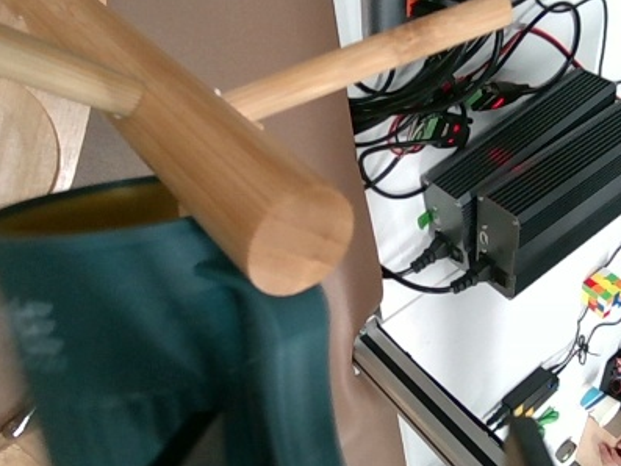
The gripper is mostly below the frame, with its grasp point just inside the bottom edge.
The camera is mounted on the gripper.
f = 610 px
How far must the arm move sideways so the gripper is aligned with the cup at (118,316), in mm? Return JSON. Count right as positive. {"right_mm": -54}
